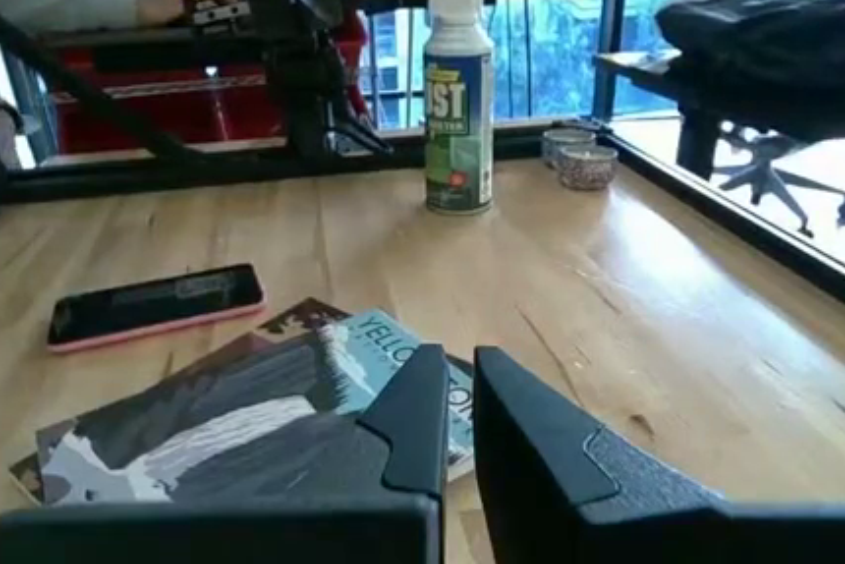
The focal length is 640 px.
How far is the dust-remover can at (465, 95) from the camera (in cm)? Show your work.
Physical size ≈ 6.2 cm
Endpoints: (425, 95), (492, 95)
Apparent size = 492 − 425 = 67 px
Depth = focal length × physical size ÷ apparent size = 640 × 6.2 ÷ 67 = 59.2 cm
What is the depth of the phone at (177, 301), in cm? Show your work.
Physical size ≈ 15.1 cm
Endpoints: (50, 327), (260, 285)
Apparent size = √((260 − 50)² + (327 − 285)²) = 214 px
Depth = focal length × physical size ÷ apparent size = 640 × 15.1 ÷ 214 = 45.2 cm
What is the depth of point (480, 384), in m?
0.088
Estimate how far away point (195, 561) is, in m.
0.034
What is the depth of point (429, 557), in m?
0.035
